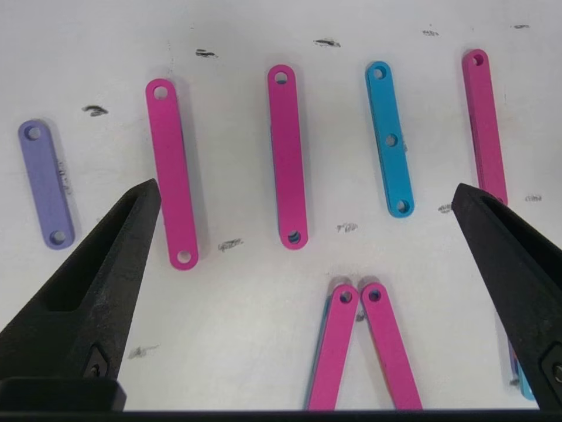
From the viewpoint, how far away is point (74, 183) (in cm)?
26.1

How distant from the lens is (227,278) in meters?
0.278

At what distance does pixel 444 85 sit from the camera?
297 mm

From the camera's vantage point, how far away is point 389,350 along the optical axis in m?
0.286

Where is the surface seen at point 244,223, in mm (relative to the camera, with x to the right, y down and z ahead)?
(-27, 9, 278)

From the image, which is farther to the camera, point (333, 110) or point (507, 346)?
point (507, 346)

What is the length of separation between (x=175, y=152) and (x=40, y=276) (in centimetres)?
12.8

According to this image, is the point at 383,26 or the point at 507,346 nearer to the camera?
the point at 383,26

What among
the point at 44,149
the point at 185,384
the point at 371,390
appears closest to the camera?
the point at 44,149

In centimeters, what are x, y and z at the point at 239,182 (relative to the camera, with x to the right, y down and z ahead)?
(-3.0, -2.1, 27.7)

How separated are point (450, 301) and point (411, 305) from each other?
1.31 inches

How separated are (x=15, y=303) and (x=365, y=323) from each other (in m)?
0.253

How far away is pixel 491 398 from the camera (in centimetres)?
31.3

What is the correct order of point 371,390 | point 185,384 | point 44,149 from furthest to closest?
point 371,390
point 185,384
point 44,149

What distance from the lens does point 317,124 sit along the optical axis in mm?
284

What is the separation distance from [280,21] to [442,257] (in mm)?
221

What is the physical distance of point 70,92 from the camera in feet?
0.850

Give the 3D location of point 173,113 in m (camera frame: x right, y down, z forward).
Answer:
(-0.073, -0.066, 0.255)

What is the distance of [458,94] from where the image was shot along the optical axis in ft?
0.982

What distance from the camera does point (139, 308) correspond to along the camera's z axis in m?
0.270

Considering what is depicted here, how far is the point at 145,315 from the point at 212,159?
0.122 metres

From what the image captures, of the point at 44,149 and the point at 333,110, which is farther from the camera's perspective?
the point at 333,110

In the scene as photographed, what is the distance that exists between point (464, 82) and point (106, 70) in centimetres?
27.2
